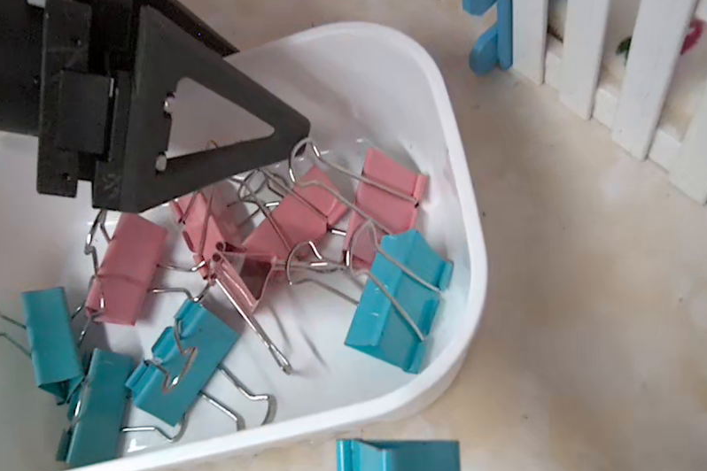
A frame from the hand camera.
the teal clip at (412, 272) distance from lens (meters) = 0.258
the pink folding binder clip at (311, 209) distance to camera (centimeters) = 29.0
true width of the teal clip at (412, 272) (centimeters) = 3.2
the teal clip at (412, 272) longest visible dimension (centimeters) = 5.3
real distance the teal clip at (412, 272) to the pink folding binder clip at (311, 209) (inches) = 2.5
